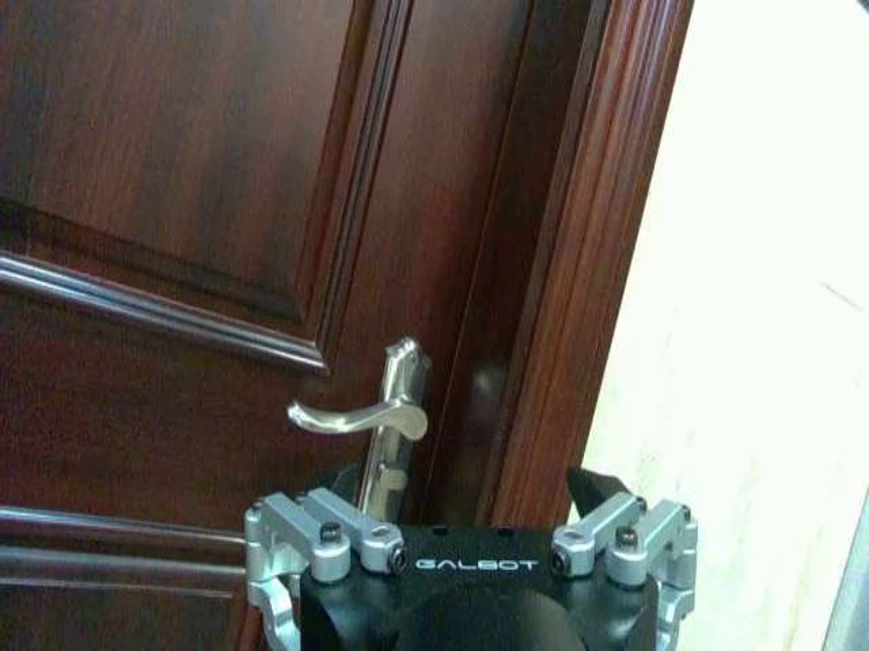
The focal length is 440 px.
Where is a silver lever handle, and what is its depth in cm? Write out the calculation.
Position in the image: (399, 414)
Edge pixels: (288, 409), (426, 421)
Apparent size = √((426 - 288)² + (421 - 409)²) = 139 px
Actual size ≈ 11.0 cm
Distance = focal length × actual size / apparent size = 440 × 11.0 / 139 = 34.8 cm
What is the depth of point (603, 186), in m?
0.335
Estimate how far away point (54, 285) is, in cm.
30.8
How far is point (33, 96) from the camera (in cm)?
29.5
